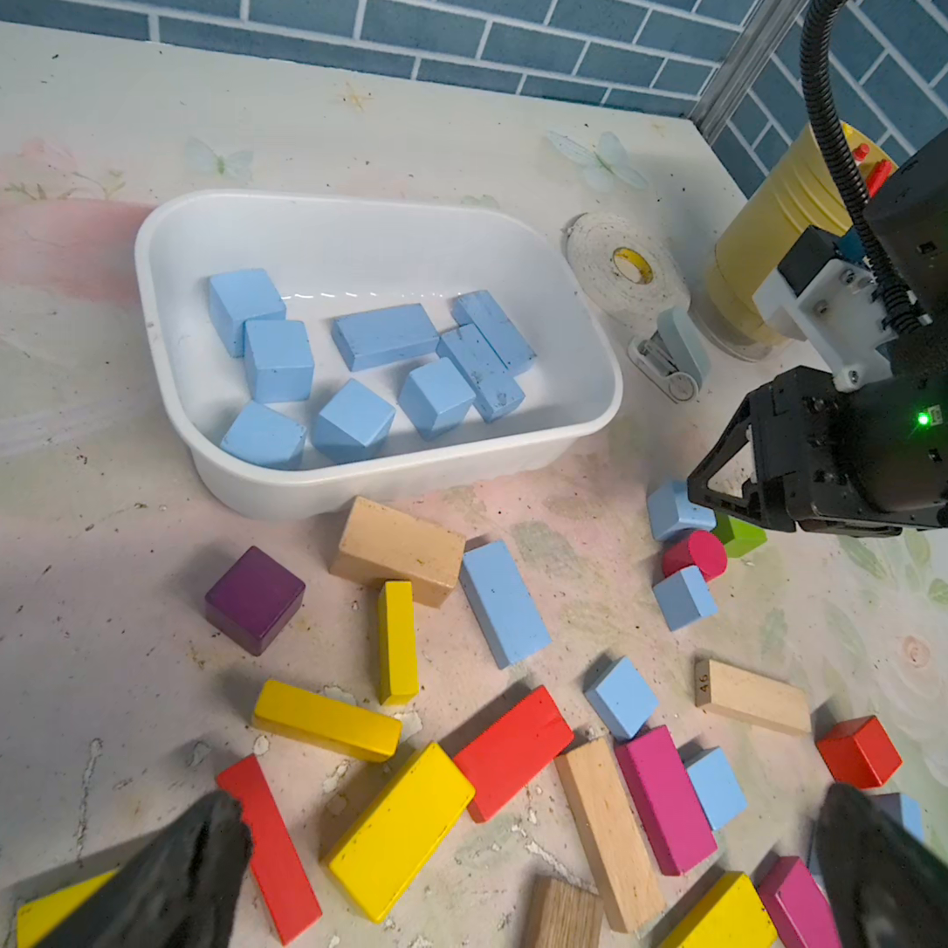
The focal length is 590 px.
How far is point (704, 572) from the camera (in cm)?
35.9
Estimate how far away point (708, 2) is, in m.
0.656
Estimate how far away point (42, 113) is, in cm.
35.3
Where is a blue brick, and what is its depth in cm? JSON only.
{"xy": [503, 604], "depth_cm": 31.1}
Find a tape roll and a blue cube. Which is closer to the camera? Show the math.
Tape roll: at (625, 269), depth ≈ 51.9 cm
Blue cube: at (246, 298), depth ≈ 31.4 cm
Comparison: 31.4 < 51.9
Closer to the camera: blue cube
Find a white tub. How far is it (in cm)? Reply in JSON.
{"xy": [351, 255], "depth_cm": 35.6}
